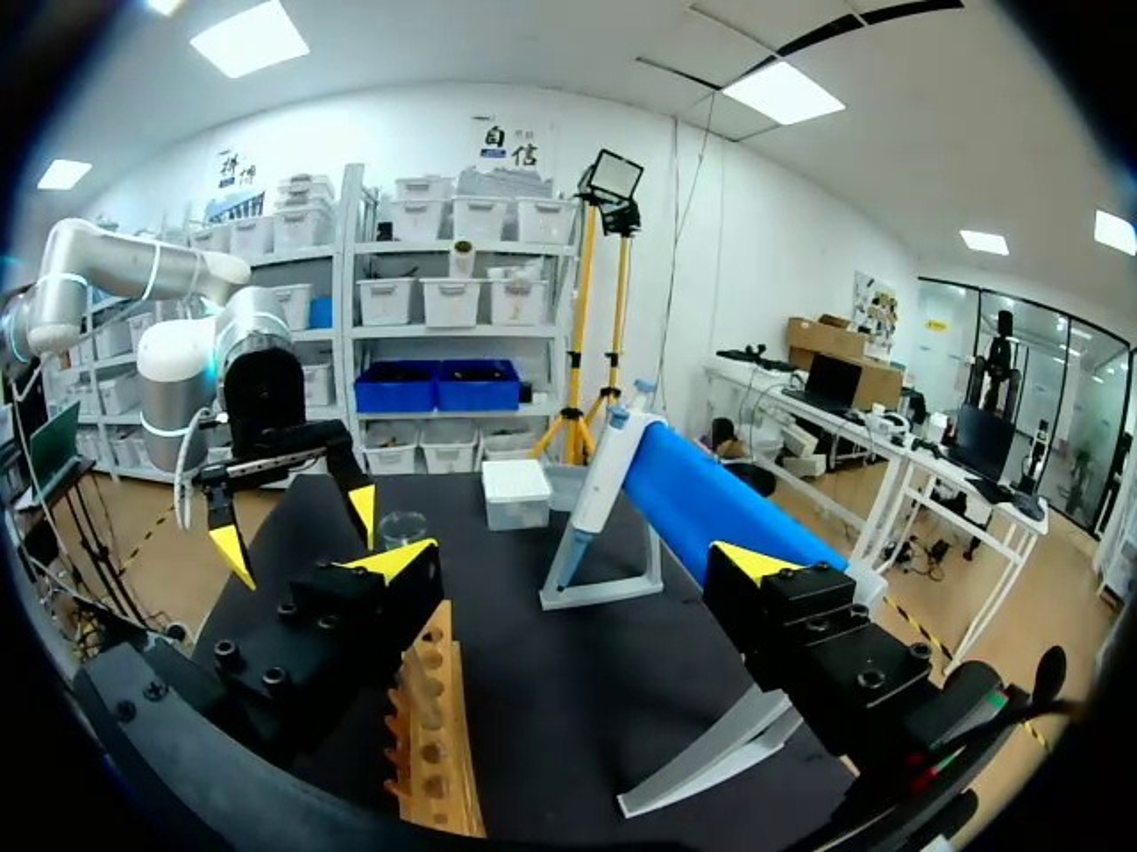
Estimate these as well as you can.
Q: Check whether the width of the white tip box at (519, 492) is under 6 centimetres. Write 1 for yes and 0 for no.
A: 0
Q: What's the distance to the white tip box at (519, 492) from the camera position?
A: around 58.2 centimetres
